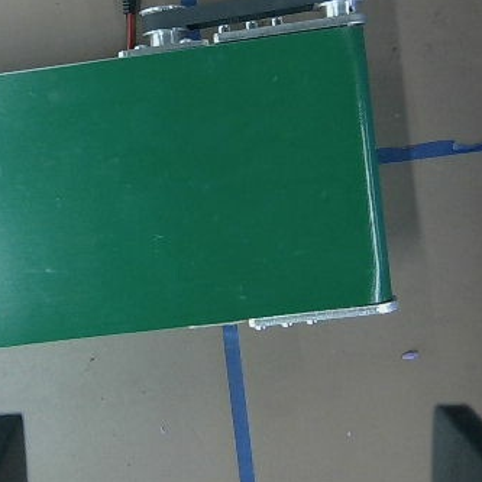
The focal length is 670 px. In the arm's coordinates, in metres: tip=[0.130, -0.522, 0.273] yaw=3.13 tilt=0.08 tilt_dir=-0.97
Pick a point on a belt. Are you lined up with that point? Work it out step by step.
Belt: at (41, 220)
Going straight down, the gripper lands at: (216, 275)
Gap right in the image ≈ -0.095 m
Gap up in the image ≈ 0.030 m
Image right, in the arm's axes = (cos(yaw), sin(yaw)) = (cos(3.13), sin(3.13)) = (-1.000, 0.012)
Image up, in the arm's axes = (-sin(yaw), cos(yaw)) = (-0.012, -1.000)
Move = gap right × image right + gap up × image up = -0.095 × (-1.000, 0.012) + 0.030 × (-0.012, -1.000) = (0.095, -0.031) m
Target = tip + move = (0.130, -0.522) + (0.095, -0.031) = (0.225, -0.553) m
Distance to move = √(0.095² + (-0.031)²) = 0.100 m
Lined up (within 0.02 m)? 0.100 ≥ 0.02, so no
